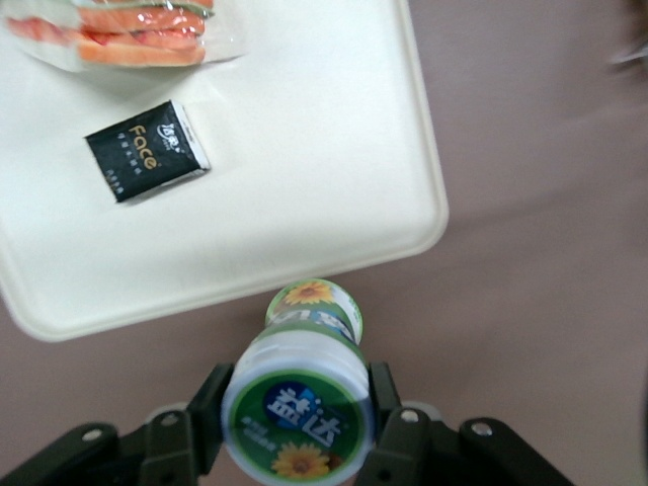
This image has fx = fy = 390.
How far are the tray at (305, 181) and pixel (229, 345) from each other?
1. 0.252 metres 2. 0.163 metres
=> 2
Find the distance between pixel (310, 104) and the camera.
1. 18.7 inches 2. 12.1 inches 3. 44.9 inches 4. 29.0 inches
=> 2
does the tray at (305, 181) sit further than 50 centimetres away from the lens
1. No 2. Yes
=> 1
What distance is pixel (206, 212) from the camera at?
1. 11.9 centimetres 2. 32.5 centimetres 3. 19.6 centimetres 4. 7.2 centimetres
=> 2
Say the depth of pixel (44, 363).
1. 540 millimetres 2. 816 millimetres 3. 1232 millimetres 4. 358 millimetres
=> 4
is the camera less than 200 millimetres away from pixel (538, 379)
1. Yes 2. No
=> 2
